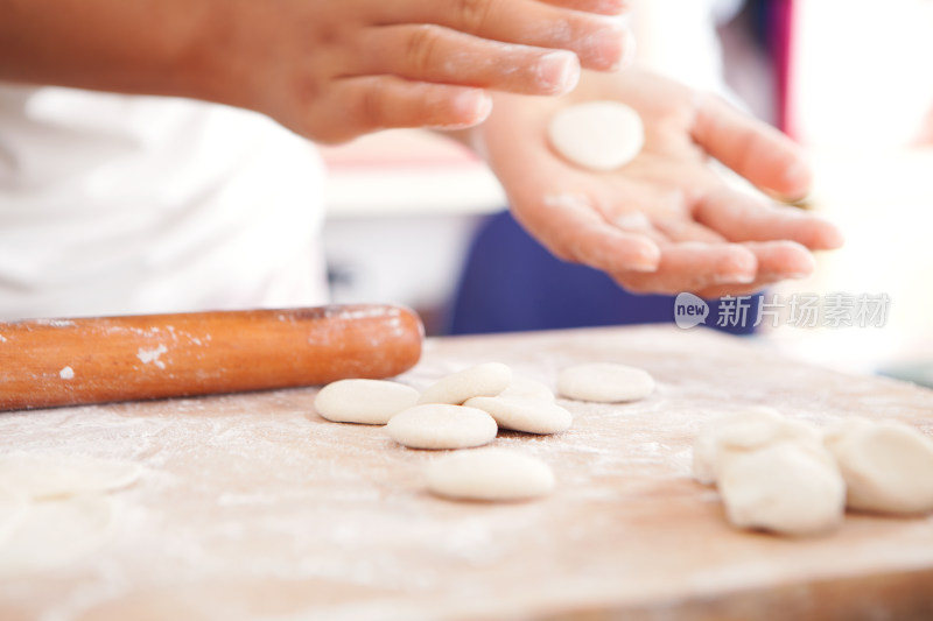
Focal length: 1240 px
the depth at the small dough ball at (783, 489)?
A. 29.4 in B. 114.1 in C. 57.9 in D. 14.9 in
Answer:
D. 14.9 in
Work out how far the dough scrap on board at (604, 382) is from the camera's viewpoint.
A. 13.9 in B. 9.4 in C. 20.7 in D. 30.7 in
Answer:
C. 20.7 in
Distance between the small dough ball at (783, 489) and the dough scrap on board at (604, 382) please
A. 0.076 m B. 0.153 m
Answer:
B. 0.153 m
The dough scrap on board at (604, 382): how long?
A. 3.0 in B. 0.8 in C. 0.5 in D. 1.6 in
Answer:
D. 1.6 in
